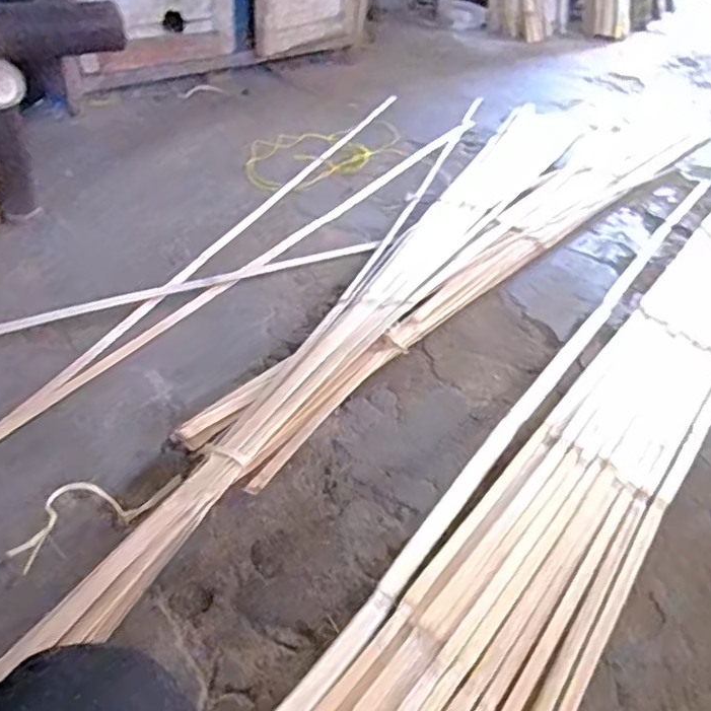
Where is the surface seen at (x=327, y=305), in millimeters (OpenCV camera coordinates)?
(-52, -90, 1128)

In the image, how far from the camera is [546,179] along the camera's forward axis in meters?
1.517

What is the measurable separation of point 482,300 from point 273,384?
1.524 ft

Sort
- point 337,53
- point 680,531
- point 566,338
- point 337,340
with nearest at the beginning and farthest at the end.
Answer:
1. point 680,531
2. point 337,340
3. point 566,338
4. point 337,53

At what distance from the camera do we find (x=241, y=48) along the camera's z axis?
1677mm

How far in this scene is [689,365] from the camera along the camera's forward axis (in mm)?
1100

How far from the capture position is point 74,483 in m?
0.803

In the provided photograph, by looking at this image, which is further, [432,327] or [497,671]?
[432,327]

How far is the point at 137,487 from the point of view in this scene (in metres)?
0.817

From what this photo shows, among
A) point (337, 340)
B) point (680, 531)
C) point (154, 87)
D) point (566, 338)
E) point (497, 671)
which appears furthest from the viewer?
point (154, 87)

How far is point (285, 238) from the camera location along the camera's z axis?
1.253 m

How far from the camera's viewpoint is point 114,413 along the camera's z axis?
89.8cm

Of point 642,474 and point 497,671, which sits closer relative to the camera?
point 497,671

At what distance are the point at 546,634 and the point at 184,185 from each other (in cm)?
114.2

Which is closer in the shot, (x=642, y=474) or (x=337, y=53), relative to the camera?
(x=642, y=474)

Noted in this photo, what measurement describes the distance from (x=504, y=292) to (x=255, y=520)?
65.8 cm

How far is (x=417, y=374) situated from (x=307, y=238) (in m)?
0.422

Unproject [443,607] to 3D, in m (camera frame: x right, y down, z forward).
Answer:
(0.100, 0.284, 0.703)

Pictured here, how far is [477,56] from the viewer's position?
212.9 centimetres

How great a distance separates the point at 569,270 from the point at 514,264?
0.118 metres

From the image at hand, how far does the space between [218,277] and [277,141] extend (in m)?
0.527

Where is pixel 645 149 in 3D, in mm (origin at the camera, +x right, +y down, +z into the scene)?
(801, -568, 1719)

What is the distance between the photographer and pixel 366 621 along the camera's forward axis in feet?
2.009
